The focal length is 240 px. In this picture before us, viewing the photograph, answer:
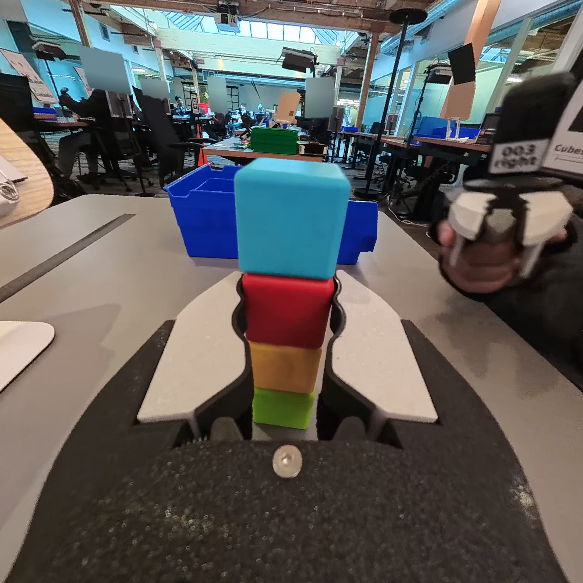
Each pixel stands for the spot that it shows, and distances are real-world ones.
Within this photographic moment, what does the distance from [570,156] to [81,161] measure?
4.915m

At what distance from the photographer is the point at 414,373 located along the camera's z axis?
0.072m

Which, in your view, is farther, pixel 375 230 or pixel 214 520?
pixel 375 230

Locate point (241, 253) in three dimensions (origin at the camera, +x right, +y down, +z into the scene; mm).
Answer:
(-21, -16, 104)

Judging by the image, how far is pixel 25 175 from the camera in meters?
0.198

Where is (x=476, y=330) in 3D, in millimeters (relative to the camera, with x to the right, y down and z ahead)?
(212, 45, 281)

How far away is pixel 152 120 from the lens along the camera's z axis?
5.741ft

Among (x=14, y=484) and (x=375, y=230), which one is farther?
(x=375, y=230)

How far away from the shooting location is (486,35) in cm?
293.8

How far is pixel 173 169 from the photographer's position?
1898 millimetres

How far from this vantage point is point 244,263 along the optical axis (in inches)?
4.18

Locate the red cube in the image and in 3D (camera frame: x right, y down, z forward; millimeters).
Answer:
[287, 310], at (-2, 9, 117)

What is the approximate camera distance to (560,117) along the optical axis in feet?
0.682

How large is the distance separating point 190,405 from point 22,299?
34.4cm

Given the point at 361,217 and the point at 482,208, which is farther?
the point at 361,217

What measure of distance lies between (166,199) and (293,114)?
2070 millimetres

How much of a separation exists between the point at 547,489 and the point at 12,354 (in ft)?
1.351

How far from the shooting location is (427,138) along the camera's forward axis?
2274 millimetres
